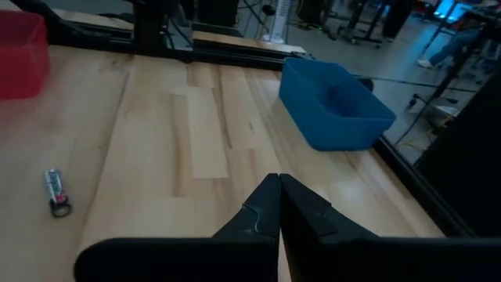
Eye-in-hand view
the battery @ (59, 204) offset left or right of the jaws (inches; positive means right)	-7
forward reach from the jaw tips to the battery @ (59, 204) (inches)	3
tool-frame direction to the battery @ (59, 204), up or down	down
